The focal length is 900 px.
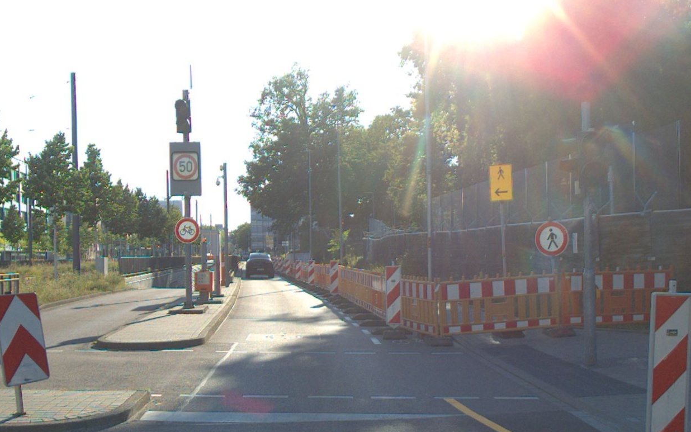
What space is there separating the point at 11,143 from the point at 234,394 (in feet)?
62.5

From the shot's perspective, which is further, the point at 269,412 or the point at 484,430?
the point at 269,412

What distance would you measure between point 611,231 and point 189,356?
30.0 ft

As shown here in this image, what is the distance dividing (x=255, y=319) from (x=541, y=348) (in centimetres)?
871

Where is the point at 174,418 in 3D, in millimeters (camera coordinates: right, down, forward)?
(-1606, 1822, 8389)

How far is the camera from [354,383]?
1099 centimetres

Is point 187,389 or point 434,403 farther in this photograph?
point 187,389

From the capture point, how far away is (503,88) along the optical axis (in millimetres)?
35129

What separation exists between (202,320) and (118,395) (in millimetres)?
10182

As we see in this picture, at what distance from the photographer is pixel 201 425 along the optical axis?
26.5 feet

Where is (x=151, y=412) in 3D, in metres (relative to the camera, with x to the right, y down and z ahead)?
(-1.91, 1.84, 8.74)

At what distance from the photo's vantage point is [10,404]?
825 cm

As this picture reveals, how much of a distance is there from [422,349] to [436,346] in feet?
1.76

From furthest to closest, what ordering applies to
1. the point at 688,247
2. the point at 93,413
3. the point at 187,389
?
the point at 688,247 > the point at 187,389 > the point at 93,413

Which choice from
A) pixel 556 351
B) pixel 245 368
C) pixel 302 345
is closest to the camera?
pixel 245 368

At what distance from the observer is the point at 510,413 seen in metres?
8.93

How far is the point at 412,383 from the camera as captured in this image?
11.1m

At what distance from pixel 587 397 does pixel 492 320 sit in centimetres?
902

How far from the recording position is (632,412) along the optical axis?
9.03m

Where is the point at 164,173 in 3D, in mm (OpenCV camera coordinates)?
(-4374, -972, 21684)

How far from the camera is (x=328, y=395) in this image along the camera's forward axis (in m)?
10.0

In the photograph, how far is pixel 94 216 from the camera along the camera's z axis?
45.9m

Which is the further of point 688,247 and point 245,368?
point 688,247
